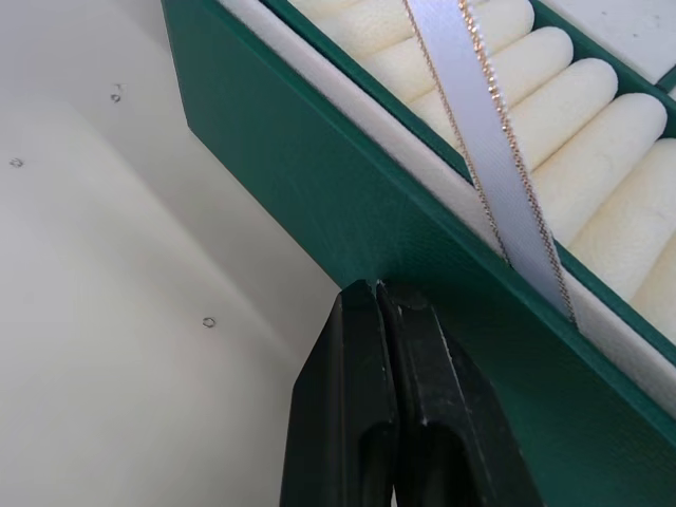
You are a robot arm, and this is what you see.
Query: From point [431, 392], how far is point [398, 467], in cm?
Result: 1.2cm
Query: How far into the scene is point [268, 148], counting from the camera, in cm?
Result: 10.5cm
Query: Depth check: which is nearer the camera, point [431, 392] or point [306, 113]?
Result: point [431, 392]
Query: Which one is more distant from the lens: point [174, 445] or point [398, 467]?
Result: point [174, 445]
